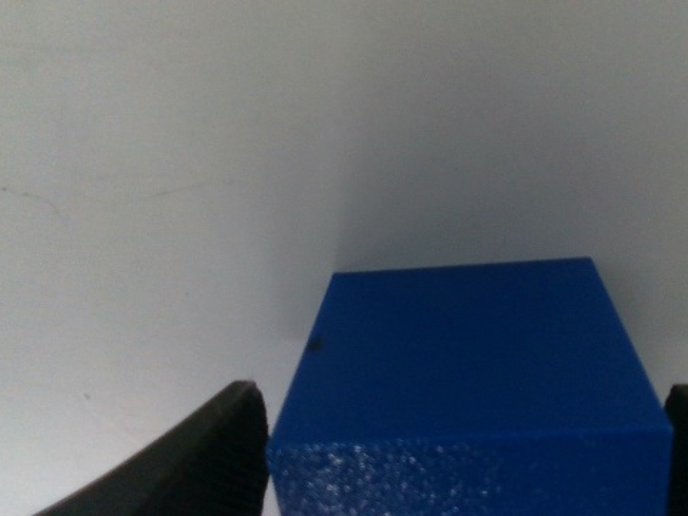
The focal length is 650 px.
Input: Please estimate the fingertips' distance from the blue cube. Say it as you would aloud.
Output: three centimetres
